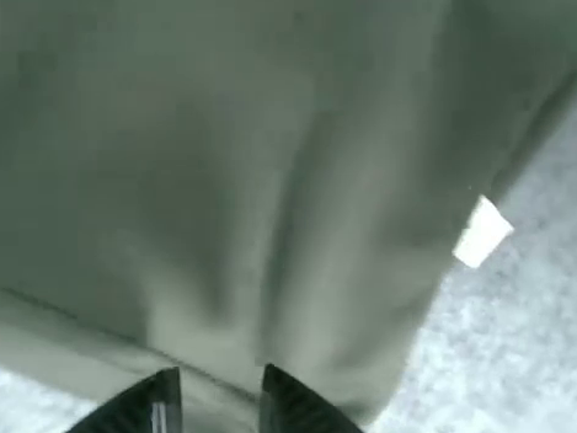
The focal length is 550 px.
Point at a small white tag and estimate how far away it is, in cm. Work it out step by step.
Position in the image: (484, 231)
Endpoints: (454, 256), (498, 212)
Apparent span = √((498 − 454)² + (256 − 212)²) = 62 px
Actual span ≈ 1.6 cm
Distance = focal length × actual span / apparent span = 550 × 1.6 / 62 = 14.2 cm
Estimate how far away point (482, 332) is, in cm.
16.3
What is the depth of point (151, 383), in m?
0.124
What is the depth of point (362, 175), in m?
0.129
